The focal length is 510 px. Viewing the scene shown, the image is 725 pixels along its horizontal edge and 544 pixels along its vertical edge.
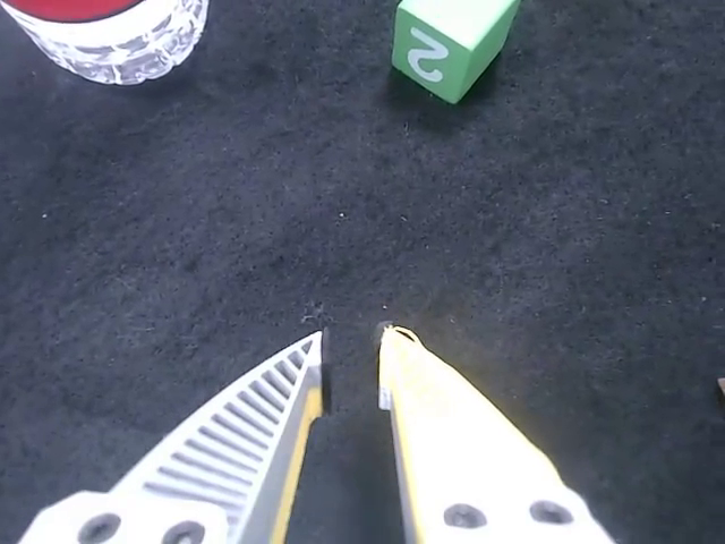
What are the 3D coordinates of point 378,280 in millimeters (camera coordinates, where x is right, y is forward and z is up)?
(9, 159, -5)

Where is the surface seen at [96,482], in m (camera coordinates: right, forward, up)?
(-0.071, 0.144, -0.060)

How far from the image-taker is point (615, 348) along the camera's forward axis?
154 mm

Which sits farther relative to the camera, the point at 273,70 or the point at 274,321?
the point at 273,70

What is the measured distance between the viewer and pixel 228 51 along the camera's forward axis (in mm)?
178

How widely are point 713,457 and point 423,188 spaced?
11.5 cm

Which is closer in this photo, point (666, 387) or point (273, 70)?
point (666, 387)

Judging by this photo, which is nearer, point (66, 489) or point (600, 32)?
point (66, 489)

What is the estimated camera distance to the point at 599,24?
18.1 cm

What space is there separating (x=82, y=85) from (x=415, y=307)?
13.4cm

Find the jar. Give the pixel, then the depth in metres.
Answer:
[112,45], 0.157 metres

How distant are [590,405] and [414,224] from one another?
74 millimetres

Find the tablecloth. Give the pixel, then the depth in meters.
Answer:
(510, 226), 0.163 meters

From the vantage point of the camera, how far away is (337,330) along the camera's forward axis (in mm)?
155

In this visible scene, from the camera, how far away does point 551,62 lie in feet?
0.583

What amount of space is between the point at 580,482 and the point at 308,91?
0.479 ft

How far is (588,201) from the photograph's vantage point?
16.5 centimetres

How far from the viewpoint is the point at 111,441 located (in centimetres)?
14.7

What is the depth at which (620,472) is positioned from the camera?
145 millimetres
